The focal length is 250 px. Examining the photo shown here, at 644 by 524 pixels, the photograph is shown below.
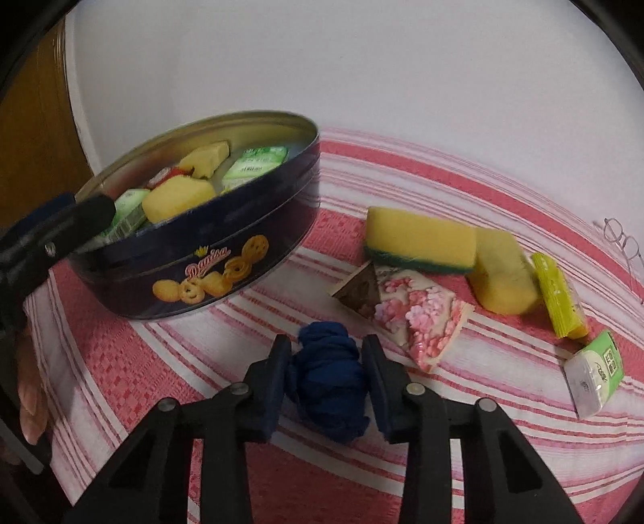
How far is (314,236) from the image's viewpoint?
19.0cm

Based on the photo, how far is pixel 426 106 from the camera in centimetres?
30.0

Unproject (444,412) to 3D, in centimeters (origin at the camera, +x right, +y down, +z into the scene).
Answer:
(3.8, 4.2, 6.1)

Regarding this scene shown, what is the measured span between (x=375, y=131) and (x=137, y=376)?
1.514 feet

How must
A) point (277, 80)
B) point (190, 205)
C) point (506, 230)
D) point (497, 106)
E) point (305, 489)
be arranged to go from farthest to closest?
1. point (277, 80)
2. point (497, 106)
3. point (506, 230)
4. point (190, 205)
5. point (305, 489)

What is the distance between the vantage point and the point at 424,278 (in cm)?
13.5

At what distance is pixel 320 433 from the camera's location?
0.327 feet

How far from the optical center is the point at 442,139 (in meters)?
0.329

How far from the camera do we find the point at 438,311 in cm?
11.8

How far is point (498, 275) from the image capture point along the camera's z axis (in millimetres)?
133

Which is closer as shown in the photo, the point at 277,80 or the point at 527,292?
the point at 527,292

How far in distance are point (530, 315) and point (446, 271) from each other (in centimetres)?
9.2

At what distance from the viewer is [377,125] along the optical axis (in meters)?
0.364

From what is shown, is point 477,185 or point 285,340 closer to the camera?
point 285,340

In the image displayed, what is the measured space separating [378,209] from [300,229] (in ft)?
0.213

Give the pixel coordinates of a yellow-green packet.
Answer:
(557, 296)

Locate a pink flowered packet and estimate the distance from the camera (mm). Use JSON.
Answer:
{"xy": [418, 318], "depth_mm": 116}

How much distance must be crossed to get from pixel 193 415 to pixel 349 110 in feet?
1.512

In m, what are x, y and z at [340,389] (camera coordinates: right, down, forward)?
(0.007, 0.045, 0.092)

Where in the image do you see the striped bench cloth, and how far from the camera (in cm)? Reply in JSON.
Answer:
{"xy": [120, 362], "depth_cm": 11.7}
